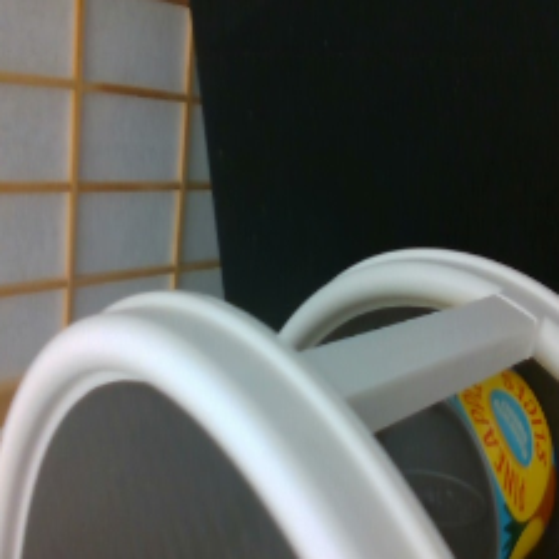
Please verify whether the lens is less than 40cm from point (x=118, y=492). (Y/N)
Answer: Y.
